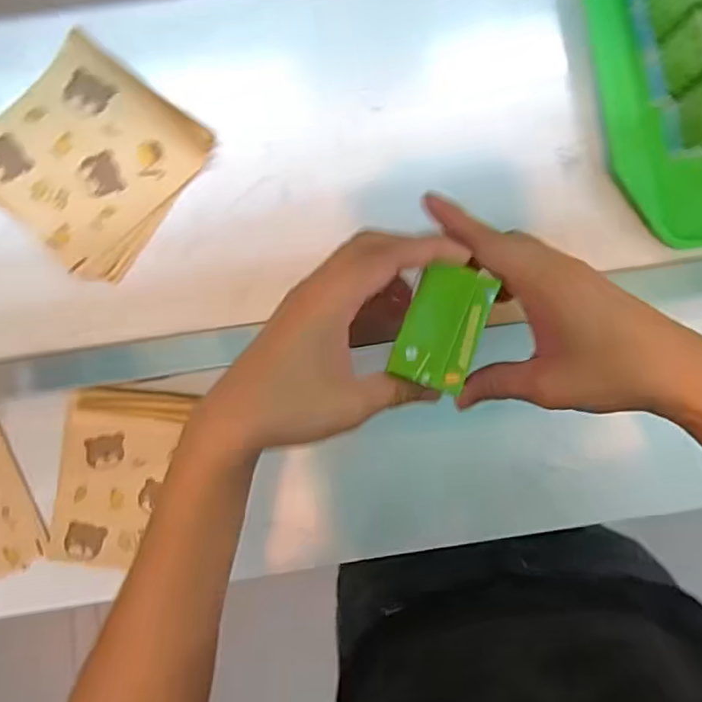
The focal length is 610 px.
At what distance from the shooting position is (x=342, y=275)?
317mm

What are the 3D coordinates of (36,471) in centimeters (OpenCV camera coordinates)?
(-29.7, 11.2, 59.2)

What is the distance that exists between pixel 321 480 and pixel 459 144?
328mm

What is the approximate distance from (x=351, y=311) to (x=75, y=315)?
0.263 metres

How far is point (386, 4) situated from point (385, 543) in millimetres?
482

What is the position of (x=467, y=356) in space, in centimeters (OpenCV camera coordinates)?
(6.0, 0.2, 31.5)

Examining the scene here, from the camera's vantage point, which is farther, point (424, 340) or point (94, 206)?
point (94, 206)

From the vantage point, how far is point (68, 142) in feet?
1.571

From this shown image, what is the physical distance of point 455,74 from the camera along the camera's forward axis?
488 millimetres

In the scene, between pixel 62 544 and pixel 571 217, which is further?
pixel 62 544

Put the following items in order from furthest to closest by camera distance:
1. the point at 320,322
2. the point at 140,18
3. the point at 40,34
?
1. the point at 40,34
2. the point at 140,18
3. the point at 320,322

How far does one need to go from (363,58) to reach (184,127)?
154mm

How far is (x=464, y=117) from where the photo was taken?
491mm

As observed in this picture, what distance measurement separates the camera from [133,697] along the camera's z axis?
1.051 ft

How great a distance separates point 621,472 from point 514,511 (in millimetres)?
105

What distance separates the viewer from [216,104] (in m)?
0.471

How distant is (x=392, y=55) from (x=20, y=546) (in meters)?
0.553

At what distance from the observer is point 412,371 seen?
0.319 meters

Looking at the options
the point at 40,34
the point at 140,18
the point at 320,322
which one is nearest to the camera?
the point at 320,322

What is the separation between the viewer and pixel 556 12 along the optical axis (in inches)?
19.00

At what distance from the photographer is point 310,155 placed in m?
0.481

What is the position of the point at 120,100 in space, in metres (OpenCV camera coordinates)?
(-0.183, -0.200, 0.477)
